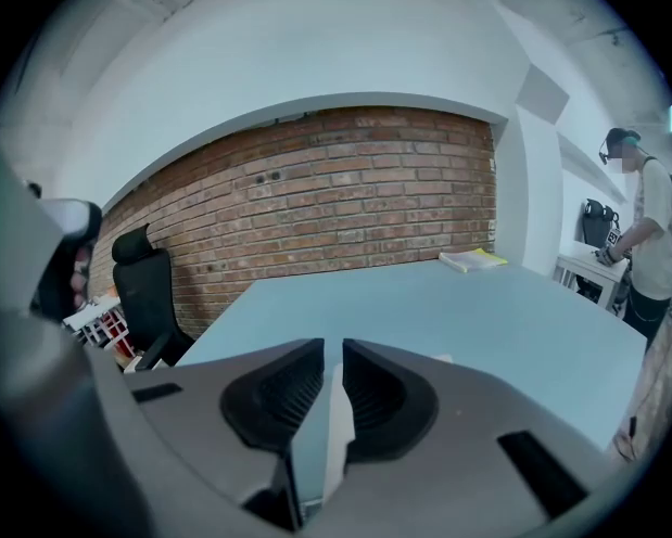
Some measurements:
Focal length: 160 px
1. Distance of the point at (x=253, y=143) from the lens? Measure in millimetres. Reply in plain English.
Looking through the camera, the point at (x=253, y=143) is about 547 mm away.
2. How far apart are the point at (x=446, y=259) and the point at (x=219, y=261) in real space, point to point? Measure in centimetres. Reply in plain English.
The distance of the point at (x=446, y=259) from the point at (x=219, y=261) is about 108.6 cm.
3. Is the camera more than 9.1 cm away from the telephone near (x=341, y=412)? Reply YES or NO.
YES.
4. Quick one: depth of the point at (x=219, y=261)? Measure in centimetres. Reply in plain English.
The point at (x=219, y=261) has a depth from the camera of 73.2 cm.
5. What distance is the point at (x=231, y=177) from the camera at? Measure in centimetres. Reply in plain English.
Seen from the camera, the point at (x=231, y=177) lies at a depth of 59.5 cm.
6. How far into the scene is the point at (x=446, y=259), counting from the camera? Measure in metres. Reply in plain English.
The distance from the camera to the point at (x=446, y=259) is 0.645 m.
